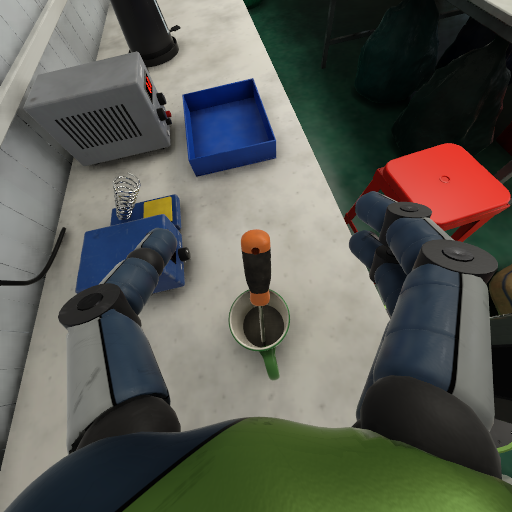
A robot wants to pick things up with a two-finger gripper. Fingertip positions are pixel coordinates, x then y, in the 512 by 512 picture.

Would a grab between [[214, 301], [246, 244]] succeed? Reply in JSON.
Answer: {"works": false, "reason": "finger_hits_object"}

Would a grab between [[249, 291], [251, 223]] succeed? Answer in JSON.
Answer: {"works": true}

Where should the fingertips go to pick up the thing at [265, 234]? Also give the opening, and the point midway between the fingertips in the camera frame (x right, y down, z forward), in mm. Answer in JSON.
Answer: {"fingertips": [[241, 282], [269, 228]], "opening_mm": 74, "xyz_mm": [0, -2, 246]}

